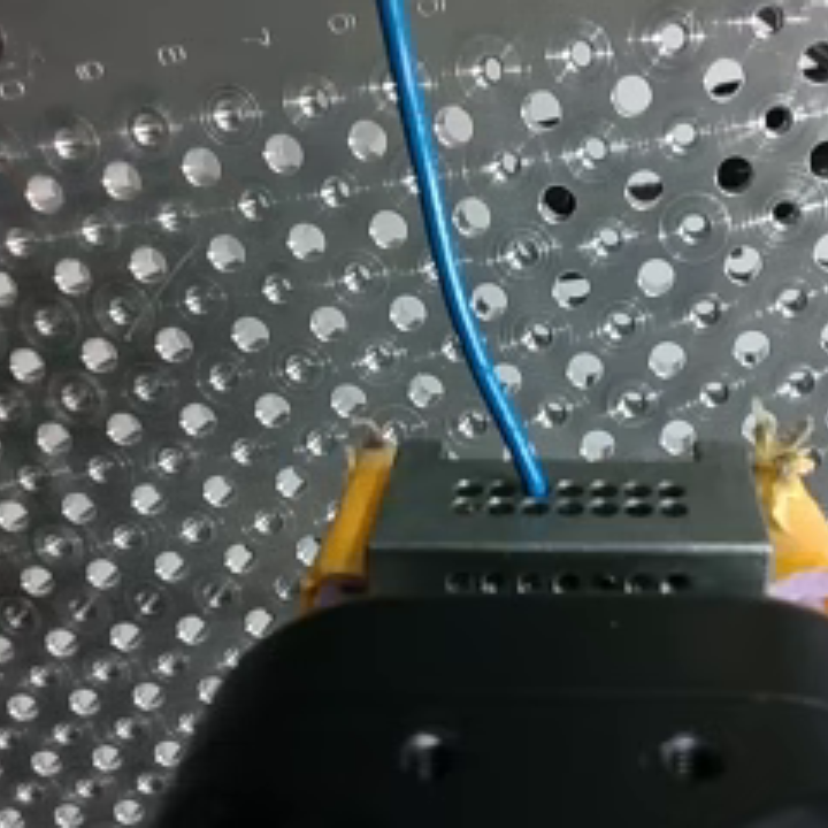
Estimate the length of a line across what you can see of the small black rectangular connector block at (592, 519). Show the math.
True size ≈ 4.1 cm
Edge pixels: (377, 519), (760, 519)
Apparent size = 760 - 377 = 383 px
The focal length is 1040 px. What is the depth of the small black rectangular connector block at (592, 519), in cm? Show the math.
Depth = focal length * true size / apparent size = 1040 * 4.1 / 383 = 11.1 cm
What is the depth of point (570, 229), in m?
0.251
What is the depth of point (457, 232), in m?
0.248
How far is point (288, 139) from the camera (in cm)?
24.0
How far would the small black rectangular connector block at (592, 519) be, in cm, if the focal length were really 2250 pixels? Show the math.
Depth = focal length * true size / apparent size = 2250 * 4.1 / 383 = 24.1 cm
